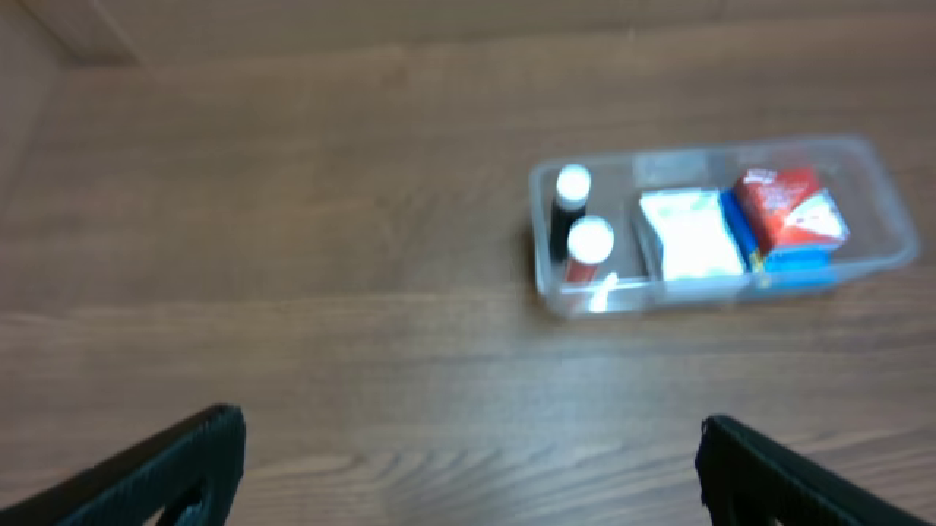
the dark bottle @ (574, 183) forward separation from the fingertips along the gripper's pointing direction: 34.1 cm
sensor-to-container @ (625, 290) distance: 42.3 cm
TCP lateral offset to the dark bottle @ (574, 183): Right by 9.1 cm
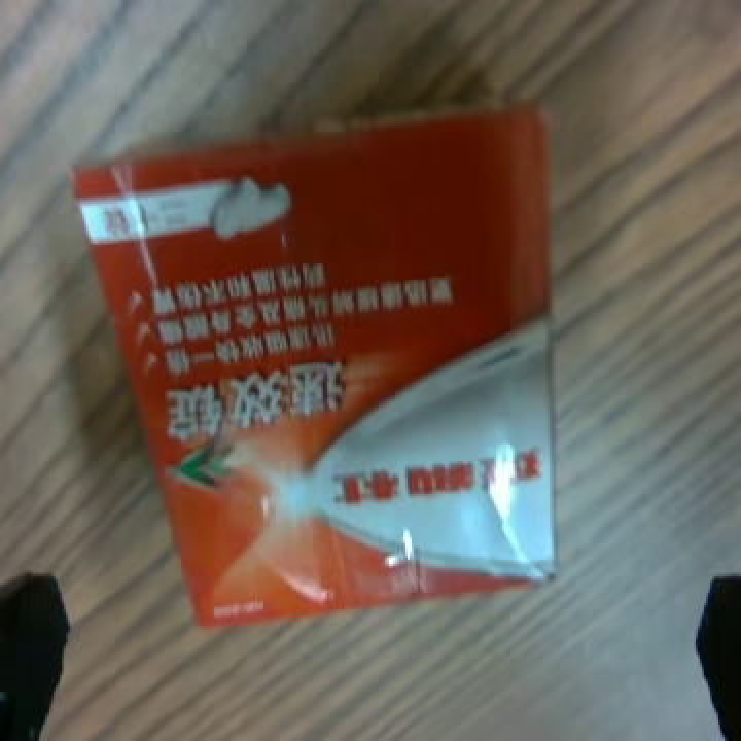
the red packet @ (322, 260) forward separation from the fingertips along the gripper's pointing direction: 3.0 cm
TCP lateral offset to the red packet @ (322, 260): Left by 0.8 cm
